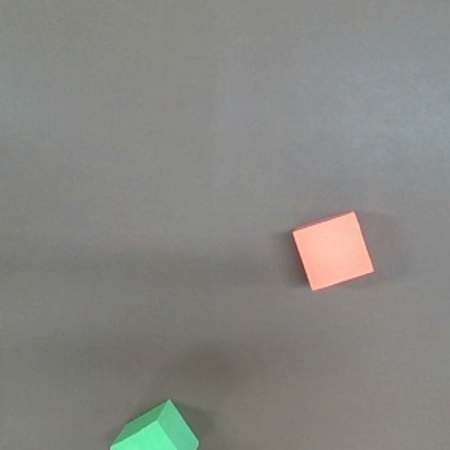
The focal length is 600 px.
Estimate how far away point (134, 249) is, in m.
0.633
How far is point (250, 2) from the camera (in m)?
0.583
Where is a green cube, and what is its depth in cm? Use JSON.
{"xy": [155, 446], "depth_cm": 61.3}
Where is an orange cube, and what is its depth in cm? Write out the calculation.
Pixel: (332, 250)
Opposite edges: (301, 262), (364, 240)
Span in the image = √((364 − 301)² + (262 − 240)²) = 67 px
Physical span ≈ 6.3 cm
Depth = focal length × physical span / span in the image = 600 × 6.3 / 67 = 56.4 cm
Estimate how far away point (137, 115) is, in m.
0.607
